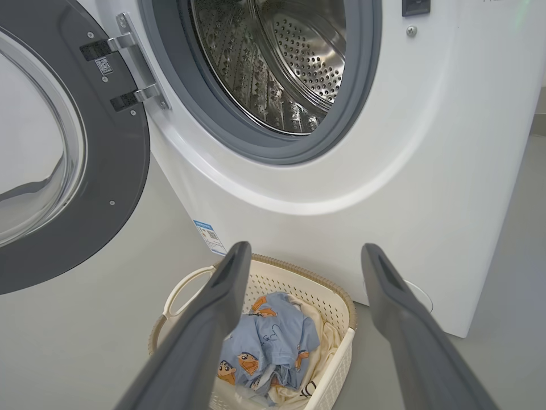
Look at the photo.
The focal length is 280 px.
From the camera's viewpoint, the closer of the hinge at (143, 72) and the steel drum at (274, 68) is the hinge.
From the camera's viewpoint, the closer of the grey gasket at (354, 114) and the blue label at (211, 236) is the grey gasket.
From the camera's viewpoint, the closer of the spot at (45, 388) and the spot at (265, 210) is the spot at (265, 210).
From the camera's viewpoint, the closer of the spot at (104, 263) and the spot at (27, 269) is the spot at (27, 269).
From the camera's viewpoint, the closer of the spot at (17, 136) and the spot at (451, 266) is the spot at (451, 266).
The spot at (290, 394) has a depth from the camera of 379 mm.
